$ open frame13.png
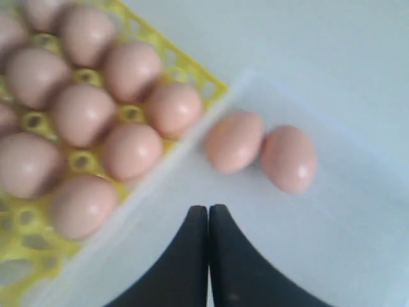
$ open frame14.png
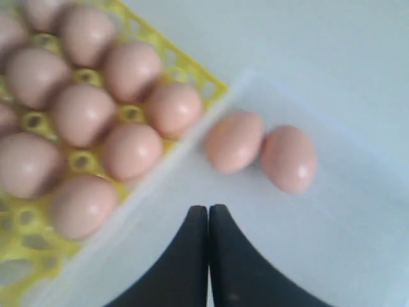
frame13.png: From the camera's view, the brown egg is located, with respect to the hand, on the right.
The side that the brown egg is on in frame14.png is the right.
